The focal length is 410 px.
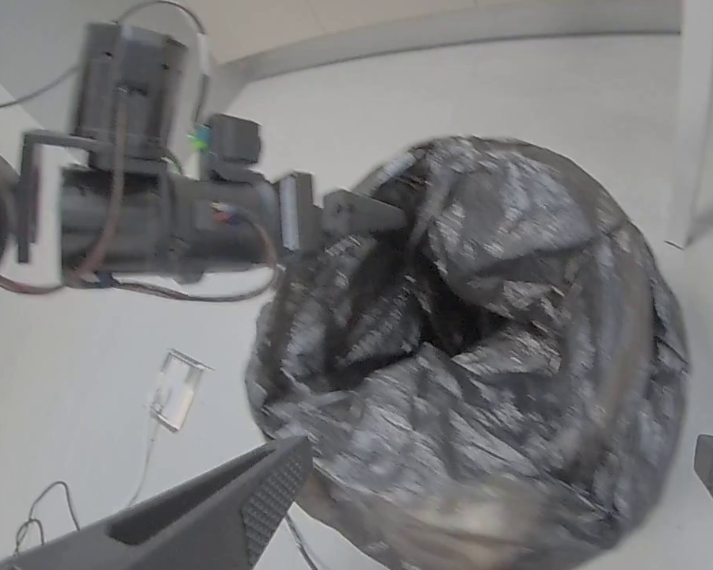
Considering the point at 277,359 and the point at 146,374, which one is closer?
the point at 277,359

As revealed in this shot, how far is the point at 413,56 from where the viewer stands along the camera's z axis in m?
0.852

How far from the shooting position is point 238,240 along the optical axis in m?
0.241

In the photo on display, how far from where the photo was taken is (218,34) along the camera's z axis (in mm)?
1006

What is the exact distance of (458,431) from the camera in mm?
176

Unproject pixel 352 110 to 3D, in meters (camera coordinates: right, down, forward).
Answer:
(-0.023, -0.367, 0.847)

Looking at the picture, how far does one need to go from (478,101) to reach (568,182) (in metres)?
0.546

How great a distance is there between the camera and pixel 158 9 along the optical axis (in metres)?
0.953

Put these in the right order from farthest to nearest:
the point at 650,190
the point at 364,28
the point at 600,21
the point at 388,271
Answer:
the point at 364,28 > the point at 600,21 > the point at 650,190 > the point at 388,271

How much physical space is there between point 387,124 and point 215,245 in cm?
61.1

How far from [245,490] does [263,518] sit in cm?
1.1

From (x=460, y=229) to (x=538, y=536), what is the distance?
17.3 cm

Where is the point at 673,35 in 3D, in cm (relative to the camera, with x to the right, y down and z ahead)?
(56.0, -47.1, 51.9)

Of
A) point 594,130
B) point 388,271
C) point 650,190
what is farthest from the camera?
point 594,130

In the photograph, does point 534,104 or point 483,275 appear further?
point 534,104

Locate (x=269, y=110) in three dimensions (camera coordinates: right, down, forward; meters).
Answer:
(-0.241, -0.437, 1.036)

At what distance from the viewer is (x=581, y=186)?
0.200m

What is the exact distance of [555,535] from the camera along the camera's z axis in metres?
0.137

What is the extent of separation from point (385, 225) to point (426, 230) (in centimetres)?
2.8

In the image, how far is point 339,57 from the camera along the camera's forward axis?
0.986 meters

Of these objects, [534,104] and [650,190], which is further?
[534,104]

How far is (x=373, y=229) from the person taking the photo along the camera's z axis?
0.889 ft

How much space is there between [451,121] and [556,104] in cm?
18.9
